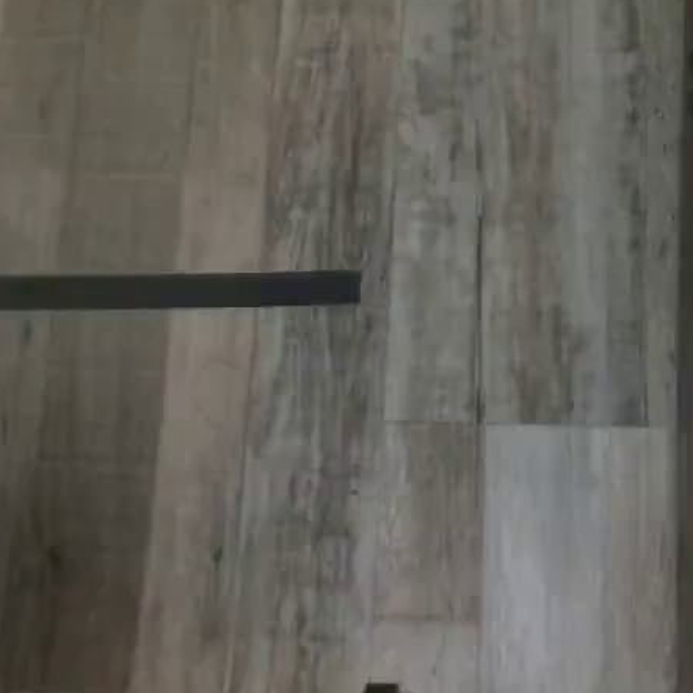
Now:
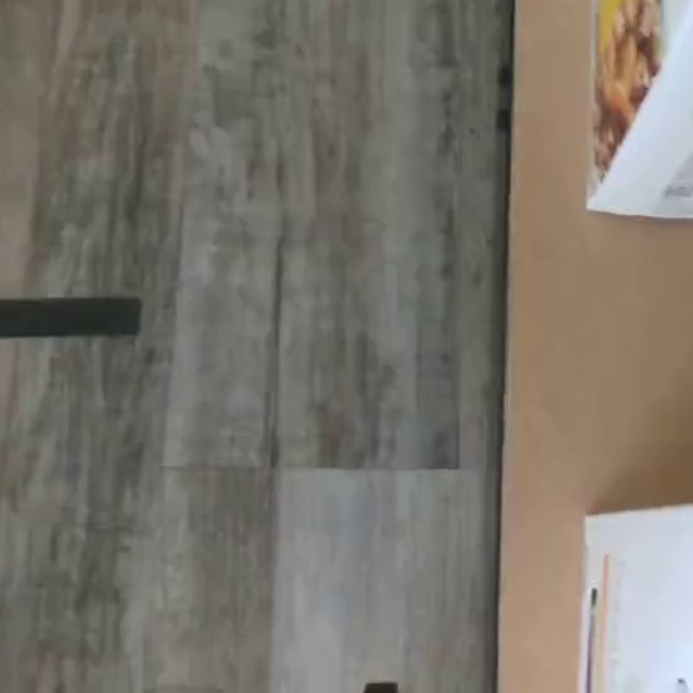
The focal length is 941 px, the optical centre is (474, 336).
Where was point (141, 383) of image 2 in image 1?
[362, 347]
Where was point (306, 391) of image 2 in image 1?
[506, 355]
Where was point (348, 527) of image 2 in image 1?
[548, 478]
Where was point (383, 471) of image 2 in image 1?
[577, 427]
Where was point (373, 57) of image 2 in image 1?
[563, 44]
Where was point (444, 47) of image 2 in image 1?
[629, 32]
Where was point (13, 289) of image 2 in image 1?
[250, 265]
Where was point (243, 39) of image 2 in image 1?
[444, 34]
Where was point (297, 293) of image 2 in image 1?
[496, 266]
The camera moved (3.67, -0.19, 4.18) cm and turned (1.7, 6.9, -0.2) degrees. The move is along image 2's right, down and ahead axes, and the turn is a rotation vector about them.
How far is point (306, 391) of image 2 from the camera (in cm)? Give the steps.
Same point in image 1: (506, 355)
Lens distortion: small
Corrected for the turn = (506, 355) rotated by (-1.7, -6.9, 0.2) degrees = (392, 383)
Parallax in x = 392 - 306 = 86 px
Pixels from centre = 392 - 474 = -82 px
Depth = (focal length * move right - pixels from centre * move ahead) / parallax = (941 * 3.67 - (-82) * 4.18) / 86 = (3453.47 - (-342.76)) / 86 = 3796.23 / 86 = 44.1 cm
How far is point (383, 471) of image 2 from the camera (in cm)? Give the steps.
Same point in image 1: (577, 427)
Lens distortion: small
Corrected for the turn = (577, 427) rotated by (-1.7, -6.9, 0.2) degrees = (463, 455)
Parallax in x = 463 - 383 = 80 px
Pixels from centre = 463 - 474 = -11 px
Depth = (focal length * move right - pixels from centre * move ahead) / parallax = (941 * 3.67 - (-11) * 4.18) / 80 = (3453.47 - (-45.98)) / 80 = 3499.45 / 80 = 43.7 cm
